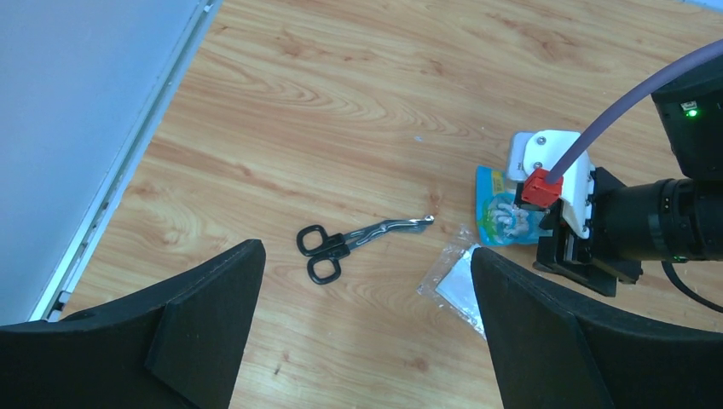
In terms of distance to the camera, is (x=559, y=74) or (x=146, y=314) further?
(x=559, y=74)

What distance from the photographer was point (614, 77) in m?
0.488

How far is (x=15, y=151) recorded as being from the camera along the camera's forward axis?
312 mm

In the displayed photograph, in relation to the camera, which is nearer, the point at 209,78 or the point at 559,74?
the point at 209,78

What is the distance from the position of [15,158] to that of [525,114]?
52.6cm

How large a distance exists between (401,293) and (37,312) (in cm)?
35.8

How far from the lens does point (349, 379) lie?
351 millimetres

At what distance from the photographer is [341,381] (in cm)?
35.0

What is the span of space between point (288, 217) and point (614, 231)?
293 mm

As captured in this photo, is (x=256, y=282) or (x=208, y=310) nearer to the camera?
(x=208, y=310)

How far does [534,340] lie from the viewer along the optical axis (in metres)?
0.093

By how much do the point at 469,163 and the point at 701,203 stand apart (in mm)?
229

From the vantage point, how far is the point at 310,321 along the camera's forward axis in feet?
1.194

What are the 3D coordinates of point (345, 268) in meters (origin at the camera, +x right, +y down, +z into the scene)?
(-0.023, 0.063, 0.382)

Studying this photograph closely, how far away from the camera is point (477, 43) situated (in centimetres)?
48.4

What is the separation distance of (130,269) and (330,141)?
24.5 cm

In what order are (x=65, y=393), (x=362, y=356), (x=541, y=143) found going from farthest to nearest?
(x=362, y=356), (x=541, y=143), (x=65, y=393)

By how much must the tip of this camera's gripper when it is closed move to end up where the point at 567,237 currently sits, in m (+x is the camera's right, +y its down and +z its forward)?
(0.149, 0.003, 0.123)

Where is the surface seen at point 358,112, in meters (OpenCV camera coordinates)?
(-0.011, -0.115, 0.438)

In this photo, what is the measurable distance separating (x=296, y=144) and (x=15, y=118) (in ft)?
0.793

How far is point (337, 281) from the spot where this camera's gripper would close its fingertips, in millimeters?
237

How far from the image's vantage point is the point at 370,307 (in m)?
0.373

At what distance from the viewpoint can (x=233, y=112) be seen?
42.4 cm

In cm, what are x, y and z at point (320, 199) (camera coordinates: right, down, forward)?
(-5.2, -0.9, 40.2)

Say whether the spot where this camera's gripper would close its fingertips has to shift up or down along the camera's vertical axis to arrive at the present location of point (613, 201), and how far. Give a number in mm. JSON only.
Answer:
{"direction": "up", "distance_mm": 24}

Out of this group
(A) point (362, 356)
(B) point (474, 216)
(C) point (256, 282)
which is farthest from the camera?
(B) point (474, 216)

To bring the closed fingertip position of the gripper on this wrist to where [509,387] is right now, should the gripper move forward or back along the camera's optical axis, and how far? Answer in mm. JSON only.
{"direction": "back", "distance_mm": 40}
